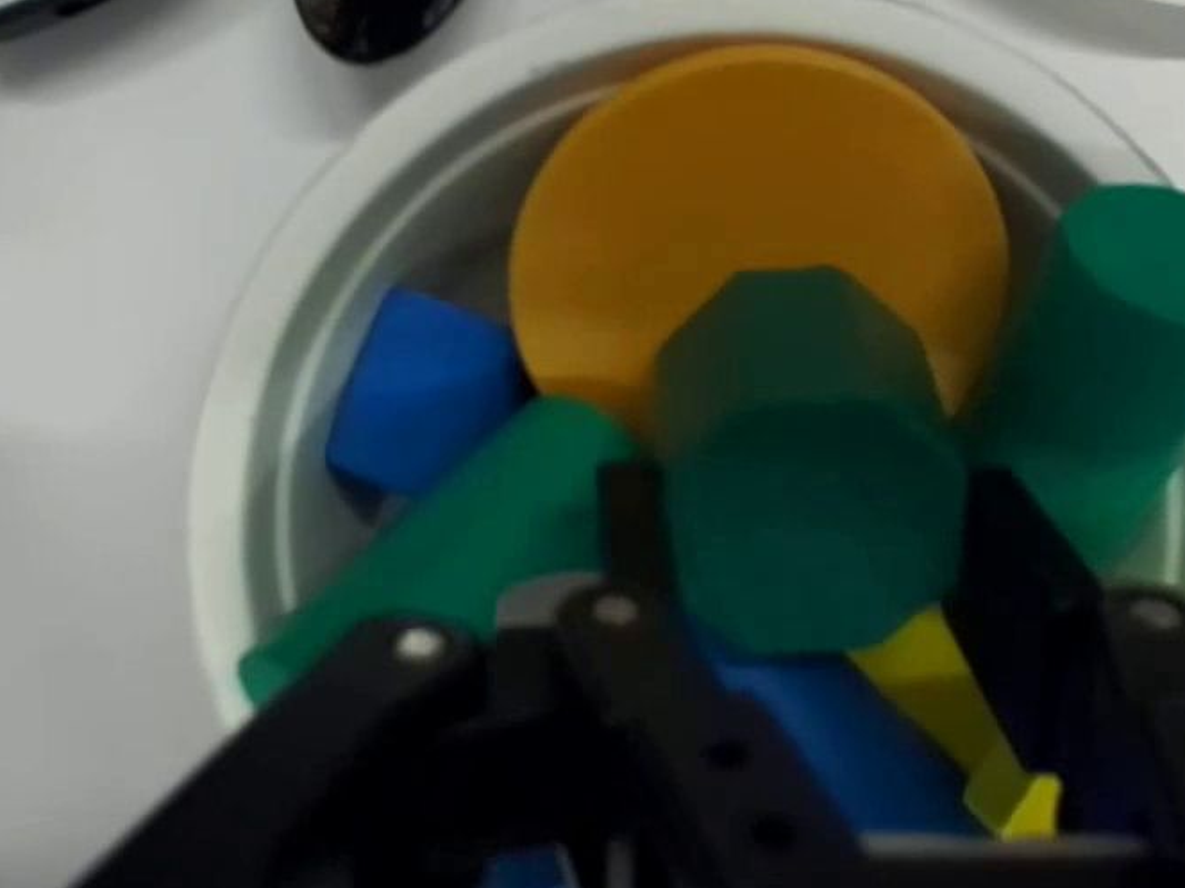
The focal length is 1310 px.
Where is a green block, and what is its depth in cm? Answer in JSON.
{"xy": [796, 415], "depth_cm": 15.3}
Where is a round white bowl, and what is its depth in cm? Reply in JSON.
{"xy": [406, 209], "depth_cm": 18.5}
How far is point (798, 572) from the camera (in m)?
0.160
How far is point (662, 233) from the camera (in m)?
0.185
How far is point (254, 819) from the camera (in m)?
0.096
